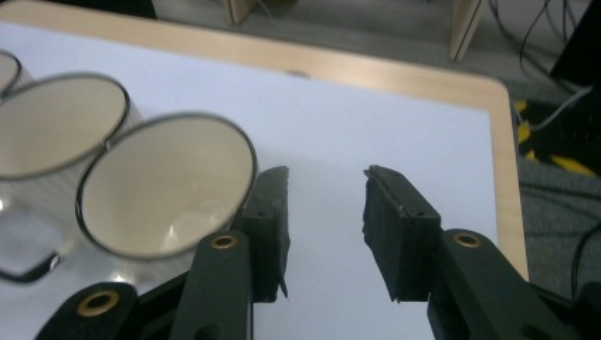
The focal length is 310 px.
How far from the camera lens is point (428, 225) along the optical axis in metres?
0.071

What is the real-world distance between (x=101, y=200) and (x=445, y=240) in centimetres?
16.1

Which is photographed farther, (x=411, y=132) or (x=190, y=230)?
(x=411, y=132)

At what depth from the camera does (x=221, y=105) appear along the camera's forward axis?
326 mm

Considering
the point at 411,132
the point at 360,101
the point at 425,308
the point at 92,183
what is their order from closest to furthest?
the point at 92,183, the point at 425,308, the point at 411,132, the point at 360,101

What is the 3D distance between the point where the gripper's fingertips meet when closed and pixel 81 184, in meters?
0.120

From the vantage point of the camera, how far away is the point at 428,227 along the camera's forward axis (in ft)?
0.233

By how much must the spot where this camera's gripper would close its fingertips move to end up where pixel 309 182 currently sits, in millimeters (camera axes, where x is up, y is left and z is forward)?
(-3, 1, 151)

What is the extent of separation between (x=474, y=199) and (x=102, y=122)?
290 millimetres

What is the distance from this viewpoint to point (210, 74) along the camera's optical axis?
359mm

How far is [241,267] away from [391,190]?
0.046 meters

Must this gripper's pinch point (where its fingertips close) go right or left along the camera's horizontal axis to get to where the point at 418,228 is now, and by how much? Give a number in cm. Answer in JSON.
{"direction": "right", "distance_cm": 1.9}

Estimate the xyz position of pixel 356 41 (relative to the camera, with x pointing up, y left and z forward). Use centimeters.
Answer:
(68.5, -29.7, 163.3)

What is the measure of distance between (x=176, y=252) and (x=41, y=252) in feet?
0.583

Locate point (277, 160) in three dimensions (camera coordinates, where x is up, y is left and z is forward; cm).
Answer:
(0.9, 2.1, 27.9)

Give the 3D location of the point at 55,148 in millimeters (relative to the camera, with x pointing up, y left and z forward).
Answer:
(16, 170, 212)

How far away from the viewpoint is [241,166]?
6.94 inches

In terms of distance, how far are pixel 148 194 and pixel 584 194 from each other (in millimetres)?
1359

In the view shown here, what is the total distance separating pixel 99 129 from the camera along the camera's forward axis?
0.220 m

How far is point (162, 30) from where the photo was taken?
0.462 m

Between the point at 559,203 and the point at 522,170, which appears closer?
the point at 559,203

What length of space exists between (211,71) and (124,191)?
9.05 inches

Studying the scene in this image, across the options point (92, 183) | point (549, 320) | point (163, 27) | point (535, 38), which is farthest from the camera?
point (535, 38)

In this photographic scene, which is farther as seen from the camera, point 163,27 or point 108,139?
point 163,27

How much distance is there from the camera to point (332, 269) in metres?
0.217

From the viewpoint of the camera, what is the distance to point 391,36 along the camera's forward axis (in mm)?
1667

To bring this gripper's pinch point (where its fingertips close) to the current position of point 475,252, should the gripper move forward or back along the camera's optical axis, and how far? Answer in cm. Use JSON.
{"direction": "back", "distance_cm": 4.9}
